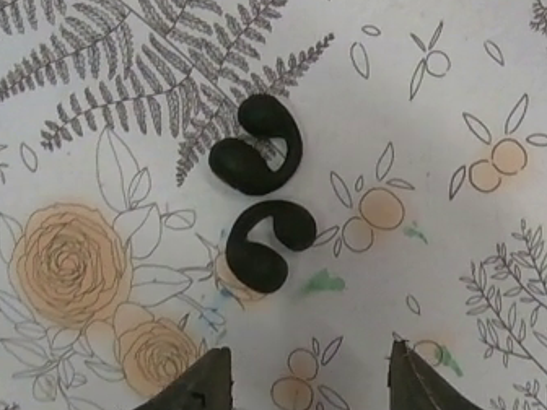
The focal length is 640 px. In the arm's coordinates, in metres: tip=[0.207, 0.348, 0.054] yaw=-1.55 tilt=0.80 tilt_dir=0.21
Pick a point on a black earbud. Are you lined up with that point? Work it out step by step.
Black earbud: pixel (259, 267)
Where the gripper would land, going straight down: (337, 335)
Gap right in the picture ~ -0.020 m
Gap up in the picture ~ 0.020 m
Picture right, in the arm's axes = (cos(yaw), sin(yaw)) = (cos(-1.55), sin(-1.55)) = (0.021, -1.000)
Picture up, in the arm's axes = (-sin(yaw), cos(yaw)) = (1.000, 0.021)
Move = gap right * picture right + gap up * picture up = -0.020 * (0.021, -1.000) + 0.020 * (1.000, 0.021) = (0.020, 0.020) m
New position = tip + move = (0.207, 0.348) + (0.020, 0.020) = (0.227, 0.368) m
Distance to move = sqrt(0.020**2 + 0.020**2) = 0.028 m
Lined up (within 0.02 m)? 0.028 >= 0.02, so no
